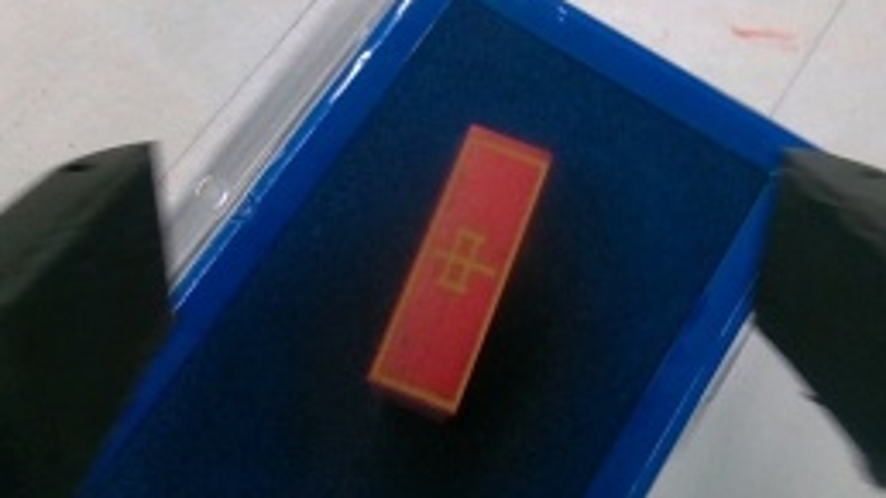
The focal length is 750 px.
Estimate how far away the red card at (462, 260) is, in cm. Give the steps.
Physical size ≈ 3.3 cm
Edge pixels: (409, 402), (509, 139)
Size in the image = √((509 − 409)² + (402 − 139)²) = 281 px
Distance from the camera = focal length × physical size / size in the image = 750 × 3.3 / 281 = 8.8 cm
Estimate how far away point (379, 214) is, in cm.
13.0
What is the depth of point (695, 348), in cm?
12.4
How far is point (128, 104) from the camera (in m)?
0.15
